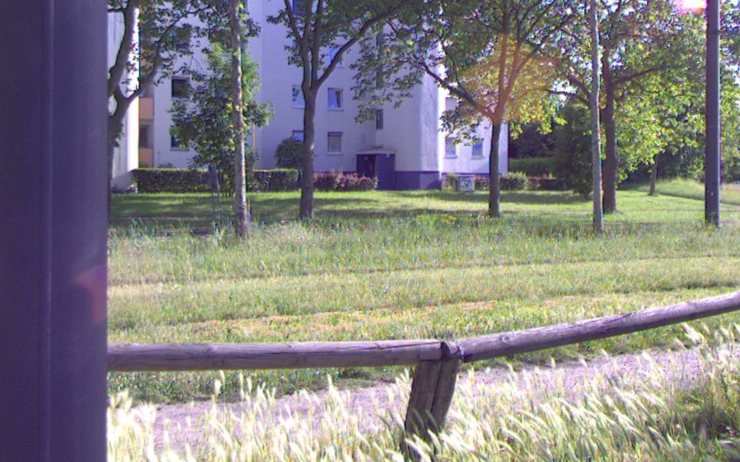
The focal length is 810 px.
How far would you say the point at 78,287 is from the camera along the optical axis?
31.1 ft

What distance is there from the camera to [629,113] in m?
36.1

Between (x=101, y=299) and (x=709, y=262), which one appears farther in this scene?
(x=709, y=262)

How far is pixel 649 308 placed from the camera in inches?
304

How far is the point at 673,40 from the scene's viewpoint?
28.3 metres

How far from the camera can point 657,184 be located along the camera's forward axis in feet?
200

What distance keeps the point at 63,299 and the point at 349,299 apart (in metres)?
2.89

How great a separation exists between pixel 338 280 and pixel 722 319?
3964mm

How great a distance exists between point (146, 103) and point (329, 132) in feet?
41.2

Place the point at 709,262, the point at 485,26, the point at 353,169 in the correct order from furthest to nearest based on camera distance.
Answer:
the point at 353,169 > the point at 485,26 > the point at 709,262

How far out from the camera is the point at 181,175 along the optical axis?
136ft

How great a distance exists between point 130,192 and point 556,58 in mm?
19899

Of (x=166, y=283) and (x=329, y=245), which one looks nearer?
(x=166, y=283)

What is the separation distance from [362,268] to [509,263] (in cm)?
247

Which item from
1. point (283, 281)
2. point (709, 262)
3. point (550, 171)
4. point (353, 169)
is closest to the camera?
point (283, 281)

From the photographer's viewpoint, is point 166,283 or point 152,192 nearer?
point 166,283

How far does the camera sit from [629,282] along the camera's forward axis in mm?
10122

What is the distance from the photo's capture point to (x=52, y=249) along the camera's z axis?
11.0 m

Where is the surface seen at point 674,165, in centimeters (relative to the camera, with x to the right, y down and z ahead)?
(2505, -521, 6691)

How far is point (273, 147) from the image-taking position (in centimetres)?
4799

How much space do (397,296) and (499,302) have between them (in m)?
1.12

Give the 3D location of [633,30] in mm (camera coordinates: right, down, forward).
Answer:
(10518, -7682, 32051)

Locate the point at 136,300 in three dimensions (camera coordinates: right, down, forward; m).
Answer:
(-2.29, 0.64, 7.98)
